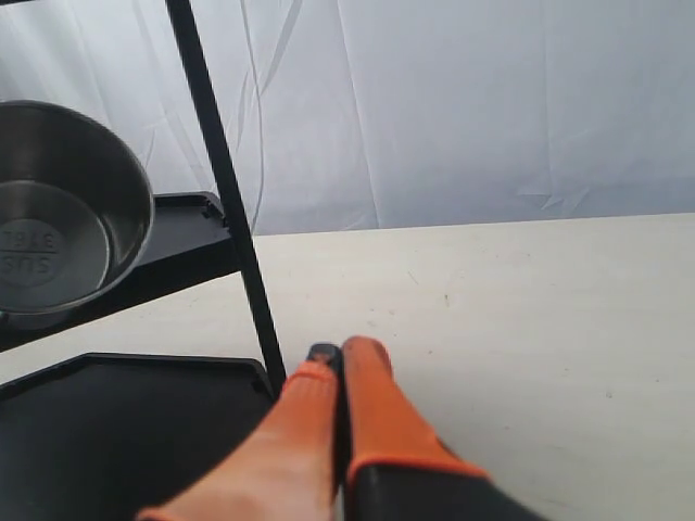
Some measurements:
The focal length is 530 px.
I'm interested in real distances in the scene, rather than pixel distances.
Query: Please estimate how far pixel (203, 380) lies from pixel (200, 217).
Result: 180 millimeters
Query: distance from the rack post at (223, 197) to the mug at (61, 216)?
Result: 80 millimeters
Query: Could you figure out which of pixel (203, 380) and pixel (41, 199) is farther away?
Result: Pixel (203, 380)
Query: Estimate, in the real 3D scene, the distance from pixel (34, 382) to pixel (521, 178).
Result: 605 millimeters
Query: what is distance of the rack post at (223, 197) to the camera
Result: 296 millimeters
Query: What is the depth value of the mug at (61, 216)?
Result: 271 millimeters
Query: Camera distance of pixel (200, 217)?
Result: 362 millimeters
